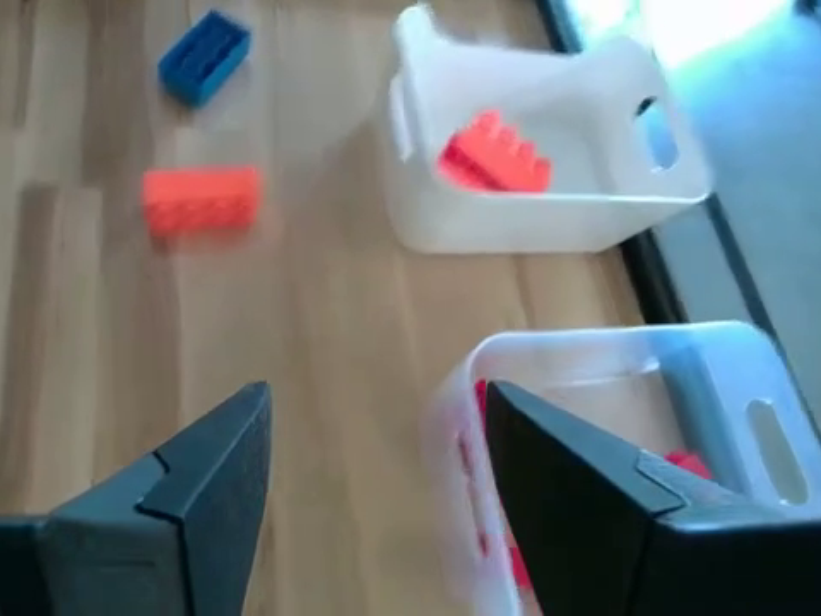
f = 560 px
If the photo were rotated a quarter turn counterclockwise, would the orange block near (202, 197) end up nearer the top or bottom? Bottom
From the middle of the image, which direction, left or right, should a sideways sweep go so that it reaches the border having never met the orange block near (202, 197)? Right
